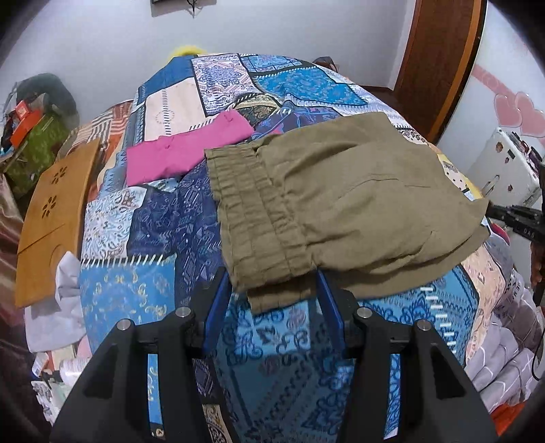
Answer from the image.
Input: From the camera's point of view, which is nearer: the surface at (274, 101) or the surface at (188, 194)?
Output: The closer one is the surface at (188, 194).
Input: Could you estimate how far the surface at (399, 241) is from the camera?
Output: 5.6 inches or so.
Input: Camera-to-surface at (133, 269) range?
Output: It's about 8.5 inches away.
